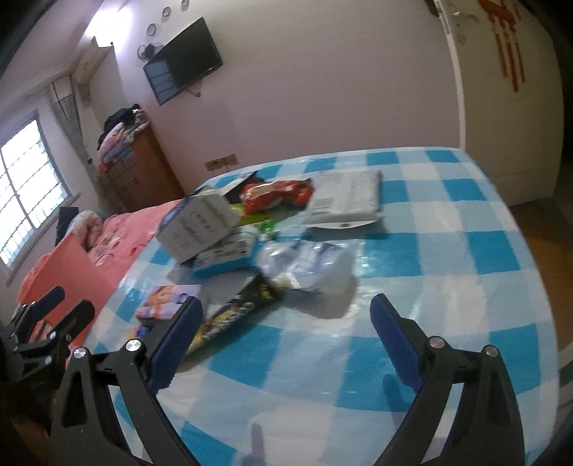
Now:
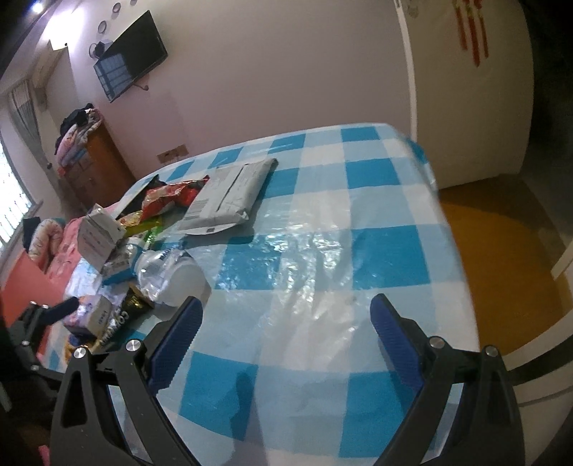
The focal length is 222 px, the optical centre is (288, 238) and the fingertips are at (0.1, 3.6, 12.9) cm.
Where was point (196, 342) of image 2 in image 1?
[356, 327]
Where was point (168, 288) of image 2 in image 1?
[330, 273]
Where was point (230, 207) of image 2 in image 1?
[364, 206]
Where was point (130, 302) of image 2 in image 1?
[256, 291]
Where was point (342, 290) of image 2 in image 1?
[470, 275]
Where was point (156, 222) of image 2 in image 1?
[265, 215]
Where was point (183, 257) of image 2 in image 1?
[332, 247]
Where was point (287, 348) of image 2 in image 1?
[444, 319]
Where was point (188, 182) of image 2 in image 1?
[296, 181]
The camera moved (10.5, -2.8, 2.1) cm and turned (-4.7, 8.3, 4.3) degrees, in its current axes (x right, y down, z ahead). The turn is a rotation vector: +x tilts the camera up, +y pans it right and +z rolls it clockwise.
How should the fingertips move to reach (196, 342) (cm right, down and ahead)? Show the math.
Match in image 1: (356, 327)
Lens distortion: too large to triangulate
Estimated depth ≈ 15.0 cm
Right of the camera ≈ -7.2 cm
Down from the camera ≈ 8.2 cm
Offset = (right, down, depth) − fingertips = (-7.2, 8.2, 15.0) − (0.1, 3.6, 12.9) = (-7.3, 4.6, 2.1) cm
Is that point where the fingertips would close? no
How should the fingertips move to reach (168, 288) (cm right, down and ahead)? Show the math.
Match in image 1: (330, 273)
Lens distortion: too large to triangulate
Estimated depth ≈ 15.8 cm
Right of the camera ≈ -9.7 cm
Down from the camera ≈ 4.1 cm
Offset = (right, down, depth) − fingertips = (-9.7, 4.1, 15.8) − (0.1, 3.6, 12.9) = (-9.8, 0.5, 2.9) cm
Is that point where the fingertips would close? no
